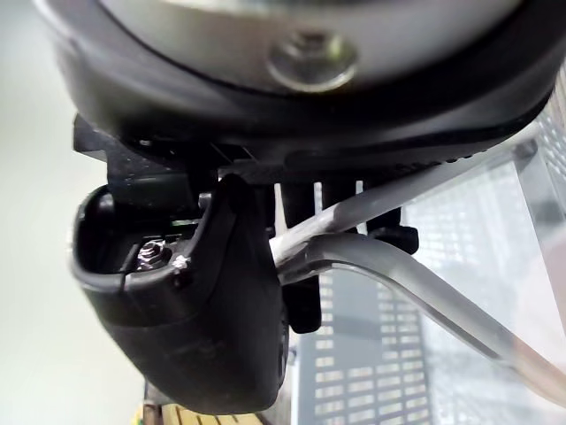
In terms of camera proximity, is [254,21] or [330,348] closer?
[254,21]

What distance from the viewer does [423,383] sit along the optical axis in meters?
0.268

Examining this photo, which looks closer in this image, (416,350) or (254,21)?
(254,21)

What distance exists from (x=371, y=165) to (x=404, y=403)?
314mm

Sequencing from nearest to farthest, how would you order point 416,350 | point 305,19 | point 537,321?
1. point 305,19
2. point 537,321
3. point 416,350

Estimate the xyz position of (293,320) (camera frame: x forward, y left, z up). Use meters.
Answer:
(0.109, -0.002, -0.042)

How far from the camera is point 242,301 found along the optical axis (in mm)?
64

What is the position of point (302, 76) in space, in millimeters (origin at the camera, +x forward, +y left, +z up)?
(47, -3, 25)

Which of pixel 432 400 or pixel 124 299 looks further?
pixel 432 400

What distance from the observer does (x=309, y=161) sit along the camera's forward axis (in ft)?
0.206

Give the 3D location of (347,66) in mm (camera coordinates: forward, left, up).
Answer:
(46, -10, 26)

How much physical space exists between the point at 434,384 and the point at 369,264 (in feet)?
0.844

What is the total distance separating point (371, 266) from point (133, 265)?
70 mm

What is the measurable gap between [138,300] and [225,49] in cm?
4.6

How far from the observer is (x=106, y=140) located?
63 mm

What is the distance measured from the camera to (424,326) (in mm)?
331

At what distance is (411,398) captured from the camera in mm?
263

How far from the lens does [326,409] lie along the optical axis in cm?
25.1

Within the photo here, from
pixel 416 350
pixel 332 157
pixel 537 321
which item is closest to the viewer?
pixel 332 157

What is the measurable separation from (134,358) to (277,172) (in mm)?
57

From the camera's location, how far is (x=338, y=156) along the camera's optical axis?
0.061 meters

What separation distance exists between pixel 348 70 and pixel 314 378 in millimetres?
271

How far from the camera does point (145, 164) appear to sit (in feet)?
0.202
